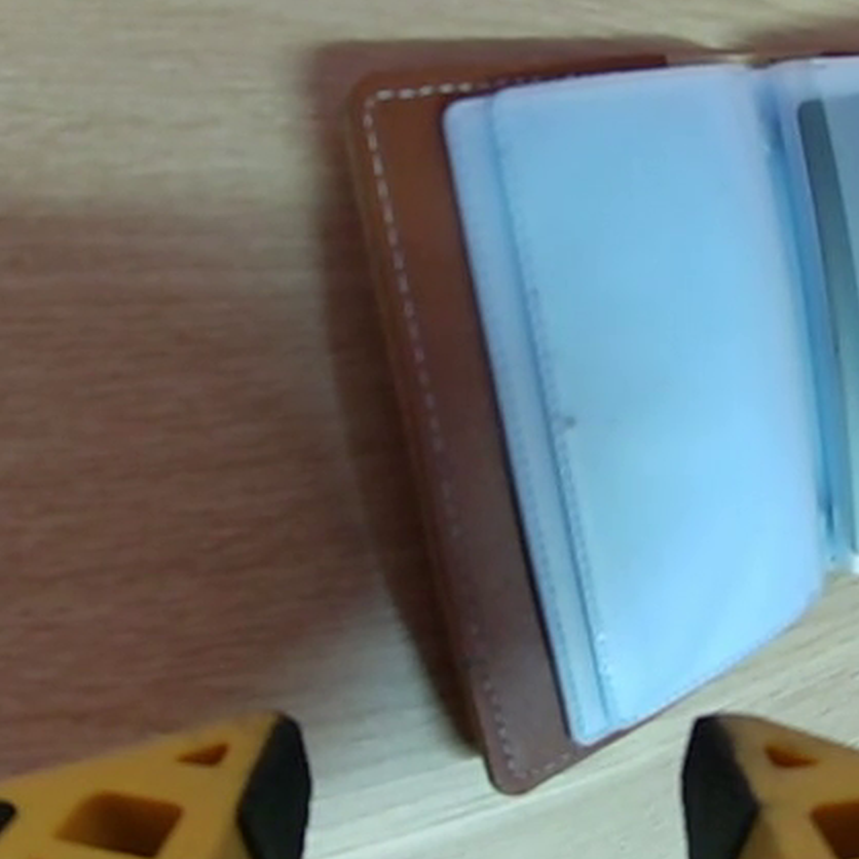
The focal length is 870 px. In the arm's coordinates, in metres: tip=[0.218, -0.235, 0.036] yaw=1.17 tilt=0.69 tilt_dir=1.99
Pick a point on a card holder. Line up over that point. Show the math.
Card holder: at (403, 303)
Going straight down, the gripper lands at: (387, 666)
Error right in the picture ≈ -0.002 m
Error up in the picture ≈ 0.051 m
Picture right, in the arm's axes = (cos(yaw), sin(yaw)) = (cos(1.17), sin(1.17)) = (0.390, 0.921)
Picture up, in the arm's axes = (-sin(yaw), cos(yaw)) = (-0.921, 0.390)
Move = error right * picture right + error up * picture up = -0.002 * (0.390, 0.921) + 0.051 * (-0.921, 0.390) = (-0.048, 0.018) m
Goal = tip + move = (0.218, -0.235) + (-0.048, 0.018) = (0.170, -0.217) m
Length of the move = sqrt((-0.048)^2 + 0.018^2) = 0.051 m
Lined up before the move (within 0.02 m)? 0.051 >= 0.02, so no
